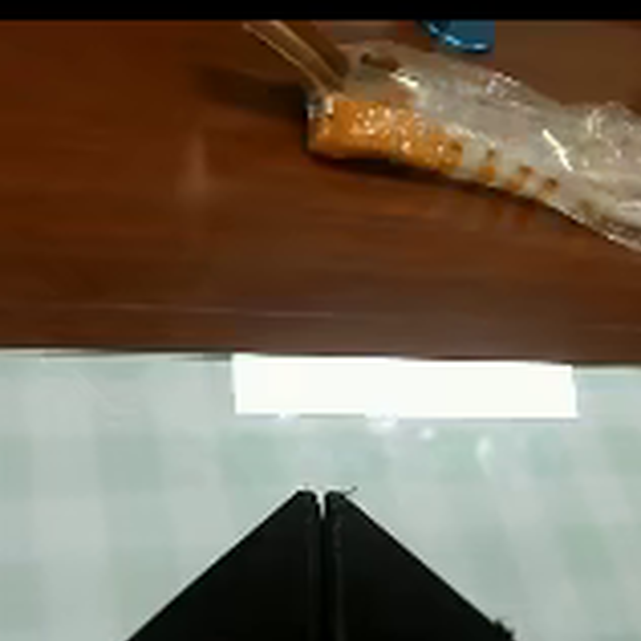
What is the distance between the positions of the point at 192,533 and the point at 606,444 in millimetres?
346

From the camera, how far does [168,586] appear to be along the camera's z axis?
54.5cm

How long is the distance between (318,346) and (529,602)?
9.20 inches

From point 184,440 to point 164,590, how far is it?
4.04 inches

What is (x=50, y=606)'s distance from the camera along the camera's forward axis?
51.3 centimetres

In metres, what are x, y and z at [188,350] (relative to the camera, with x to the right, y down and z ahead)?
(-0.089, 0.021, 0.663)

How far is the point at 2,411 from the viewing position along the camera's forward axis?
57.8 centimetres

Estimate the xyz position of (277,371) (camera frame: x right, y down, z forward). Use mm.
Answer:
(-29, 35, 673)

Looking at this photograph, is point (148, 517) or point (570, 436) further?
point (570, 436)

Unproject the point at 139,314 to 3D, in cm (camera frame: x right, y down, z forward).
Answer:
(-12.3, -0.4, 67.1)

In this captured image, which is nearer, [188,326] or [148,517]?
[148,517]

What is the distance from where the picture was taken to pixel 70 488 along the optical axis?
561 mm

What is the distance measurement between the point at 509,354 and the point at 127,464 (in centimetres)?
33.9

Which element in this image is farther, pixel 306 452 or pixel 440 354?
pixel 440 354

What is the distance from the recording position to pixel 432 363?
0.734 m

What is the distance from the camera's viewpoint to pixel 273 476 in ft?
2.025

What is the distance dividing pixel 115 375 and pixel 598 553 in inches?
13.97

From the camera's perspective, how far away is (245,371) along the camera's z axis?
66.3 cm

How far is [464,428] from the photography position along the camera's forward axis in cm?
70.3

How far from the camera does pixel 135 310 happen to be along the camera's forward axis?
2.203 feet

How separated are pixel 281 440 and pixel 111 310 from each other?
0.480ft
